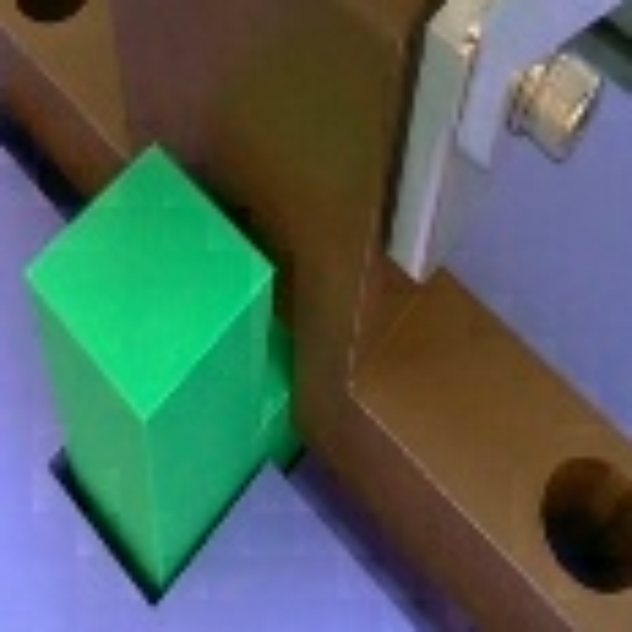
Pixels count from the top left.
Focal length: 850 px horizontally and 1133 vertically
Give me the depth of the point at (149, 596). Reply in plain English.
Relative to the camera, the point at (149, 596) sits at a depth of 0.186 metres.
Give me the depth of the point at (444, 509). Reply in plain English.
Relative to the camera, the point at (444, 509) sits at a depth of 0.161 metres.
Give me the depth of the green block located at (171, 356). Reply in plain English.
Relative to the camera, the green block located at (171, 356) sits at a depth of 0.133 metres.
Give me the depth of the point at (340, 296). Reply in plain English.
Relative to the camera, the point at (340, 296) sits at a depth of 0.146 metres.
Give me the depth of the point at (367, 307). Reply in plain English.
Relative to the camera, the point at (367, 307) sits at a depth of 0.147 metres.
